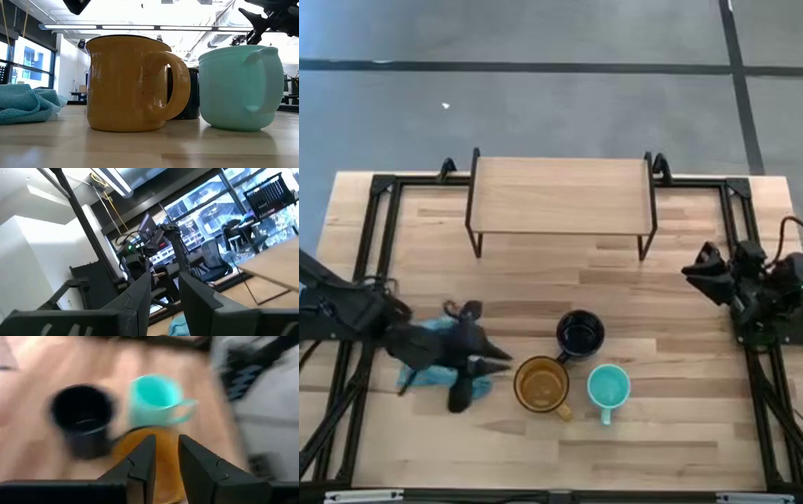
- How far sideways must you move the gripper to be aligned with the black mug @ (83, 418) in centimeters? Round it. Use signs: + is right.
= -15
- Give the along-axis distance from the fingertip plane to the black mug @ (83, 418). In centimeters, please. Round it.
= 24
